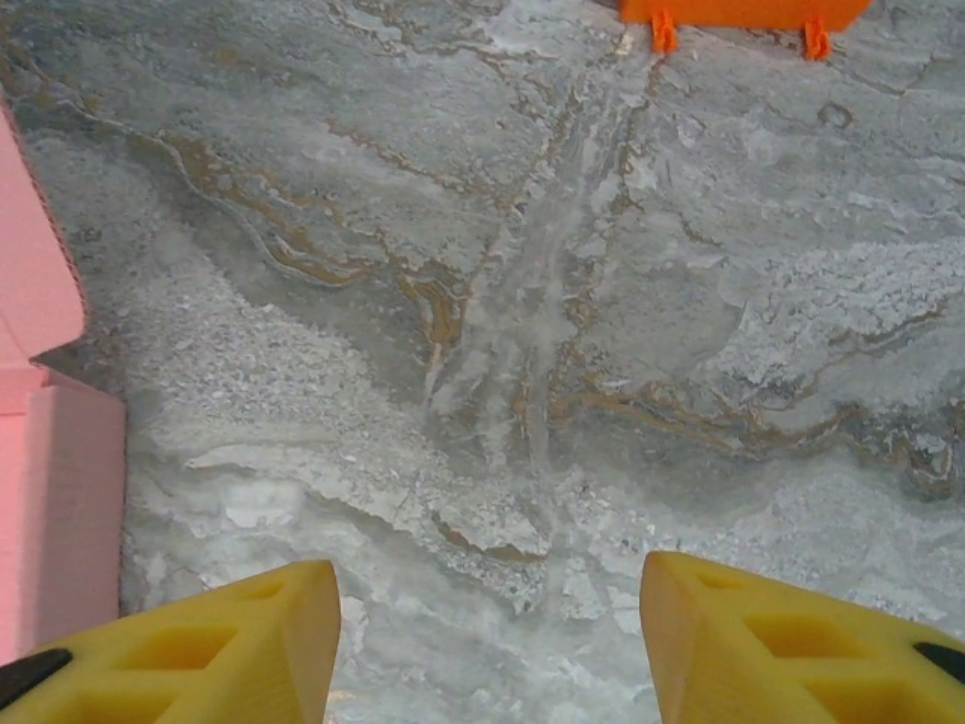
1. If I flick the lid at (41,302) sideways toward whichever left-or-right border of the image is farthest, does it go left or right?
Right
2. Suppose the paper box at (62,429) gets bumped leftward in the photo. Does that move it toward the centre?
No
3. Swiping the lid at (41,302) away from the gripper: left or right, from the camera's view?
Left
